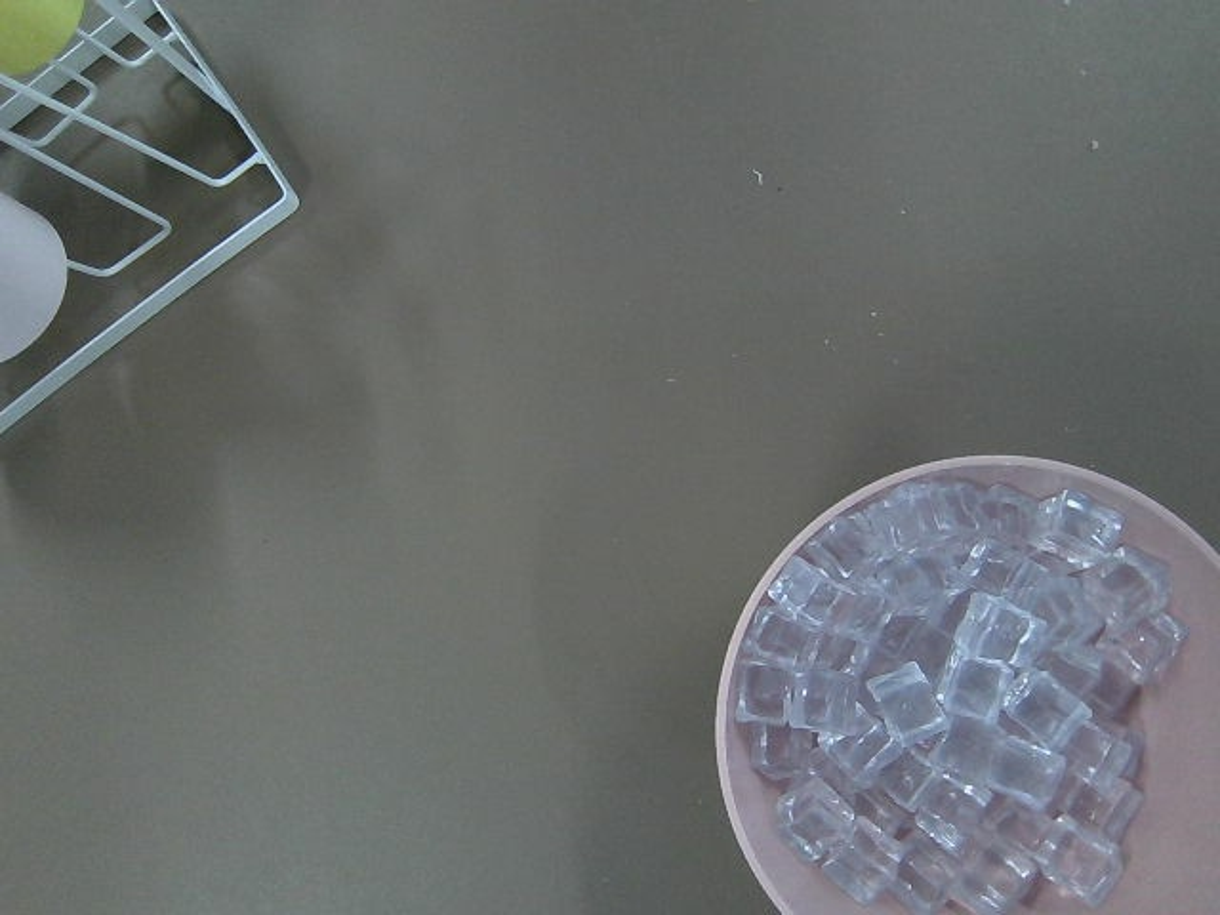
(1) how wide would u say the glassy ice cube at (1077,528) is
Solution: approx. 3.0 centimeters
